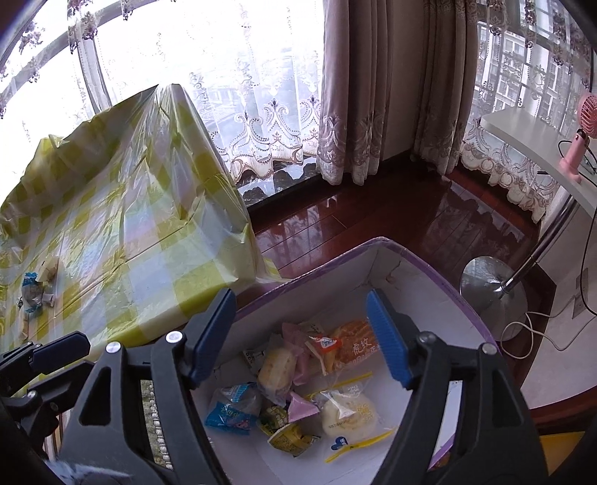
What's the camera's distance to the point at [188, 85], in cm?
From where the picture was taken, the point at [188, 85] is about 64.1 cm away.
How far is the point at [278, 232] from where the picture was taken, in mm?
The camera sees the point at [278, 232] at a depth of 1142 mm.
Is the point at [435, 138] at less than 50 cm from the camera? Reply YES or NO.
NO
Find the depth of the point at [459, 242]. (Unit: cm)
Seen from the camera, the point at [459, 242] lies at a depth of 106.9 cm.
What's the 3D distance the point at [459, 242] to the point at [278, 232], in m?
A straight line from the point at [459, 242] to the point at [278, 232] would be 1.004 m long.
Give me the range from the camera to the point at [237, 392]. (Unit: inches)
The point at [237, 392] has a depth from the camera of 8.4 in.
